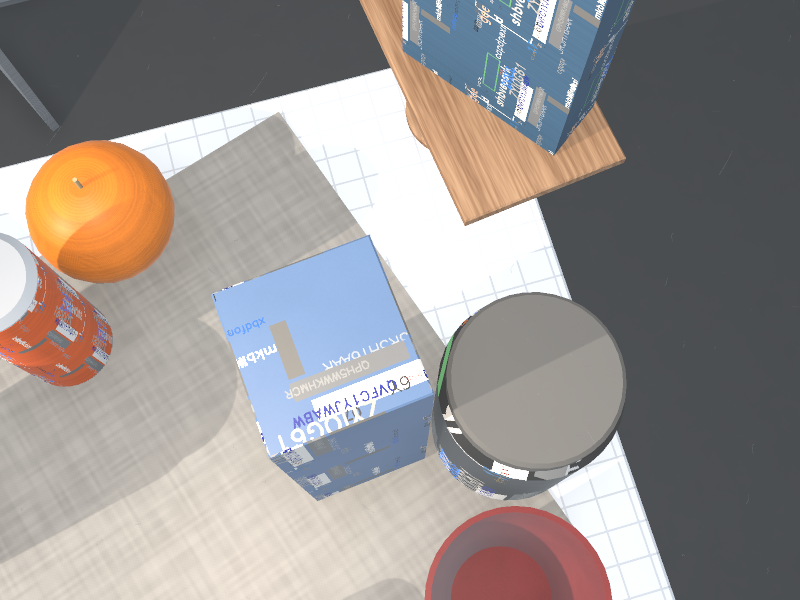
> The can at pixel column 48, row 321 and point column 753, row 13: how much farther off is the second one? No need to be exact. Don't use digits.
One hundred twenty centimetres.
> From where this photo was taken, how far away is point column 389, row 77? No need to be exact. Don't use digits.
Sixty-five centimetres.
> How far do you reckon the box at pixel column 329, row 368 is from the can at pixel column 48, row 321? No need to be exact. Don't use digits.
Nineteen centimetres.
